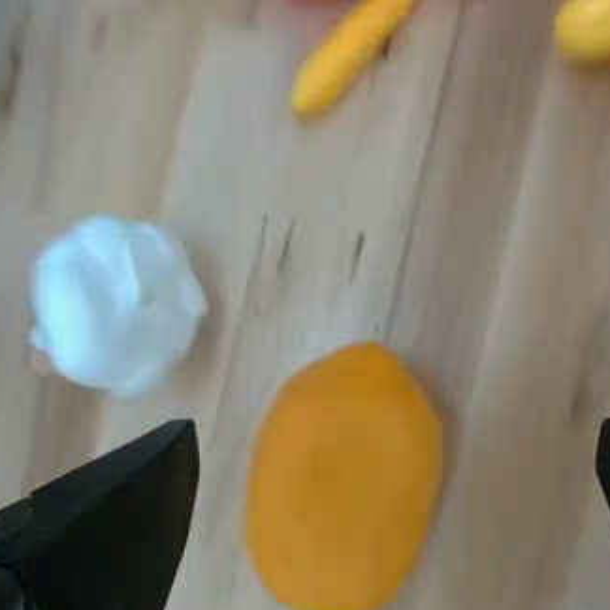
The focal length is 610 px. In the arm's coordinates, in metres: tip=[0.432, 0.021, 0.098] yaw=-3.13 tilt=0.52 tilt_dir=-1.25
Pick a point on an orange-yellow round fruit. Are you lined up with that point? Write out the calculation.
Orange-yellow round fruit: at (347, 454)
Spot straight below the gripper: (418, 445)
Error right in the image ~ -0.019 m
Error up in the image ~ -0.003 m
Image right, in the arm's axes = (cos(yaw), sin(yaw)) = (cos(-3.13), sin(-3.13)) = (-1.000, -0.012)
Image up, in the arm's axes = (-sin(yaw), cos(yaw)) = (0.012, -1.000)
Move = error right * image right + error up * image up = -0.019 * (-1.000, -0.012) + (-0.003) * (0.012, -1.000) = (0.019, 0.003) m
Target = tip + move = (0.432, 0.021) + (0.019, 0.003) = (0.451, 0.024) m
Distance to move = sqrt(0.019**2 + 0.003**2) = 0.019 m
Lined up (within 0.02 m)? 0.019 < 0.02, so yes
